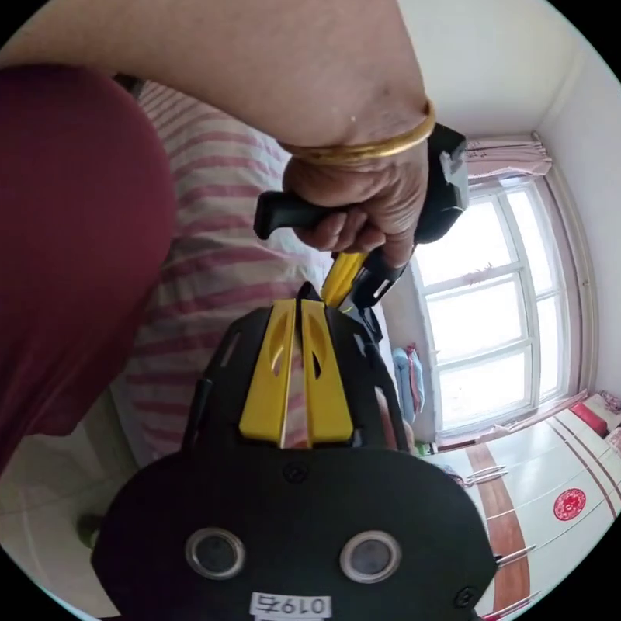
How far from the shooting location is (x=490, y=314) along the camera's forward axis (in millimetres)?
2570

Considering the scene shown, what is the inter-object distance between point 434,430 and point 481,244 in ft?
8.853

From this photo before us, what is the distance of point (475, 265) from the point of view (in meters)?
2.467

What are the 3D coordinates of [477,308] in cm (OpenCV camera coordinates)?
(240.7, -0.7, 261.9)

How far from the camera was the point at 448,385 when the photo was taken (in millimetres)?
2792

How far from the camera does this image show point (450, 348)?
2.726 meters

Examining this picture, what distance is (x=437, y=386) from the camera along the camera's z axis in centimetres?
266.9

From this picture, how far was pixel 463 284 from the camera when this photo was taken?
8.437 feet

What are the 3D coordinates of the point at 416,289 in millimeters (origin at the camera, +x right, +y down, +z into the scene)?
(1355, -253, 2586)

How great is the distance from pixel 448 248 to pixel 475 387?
85.15 inches

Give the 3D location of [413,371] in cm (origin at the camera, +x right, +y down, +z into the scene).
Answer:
(107.3, 63.3, 207.9)

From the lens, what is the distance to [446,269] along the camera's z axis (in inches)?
103.15

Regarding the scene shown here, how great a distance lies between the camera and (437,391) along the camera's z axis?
2.664m

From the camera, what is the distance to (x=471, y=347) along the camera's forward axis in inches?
105.58
